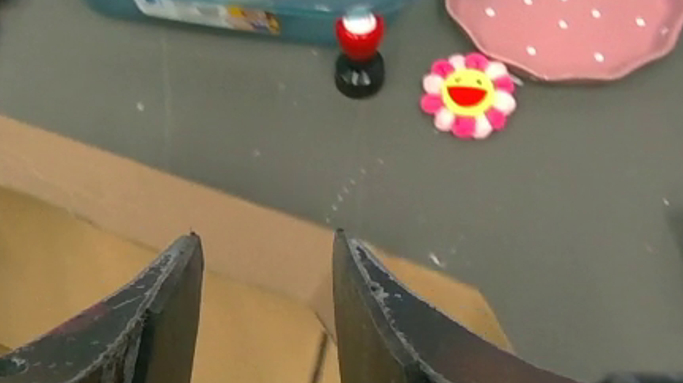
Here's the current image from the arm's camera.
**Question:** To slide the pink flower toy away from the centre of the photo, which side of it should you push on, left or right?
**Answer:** left

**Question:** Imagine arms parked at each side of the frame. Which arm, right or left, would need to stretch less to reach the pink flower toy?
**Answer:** right

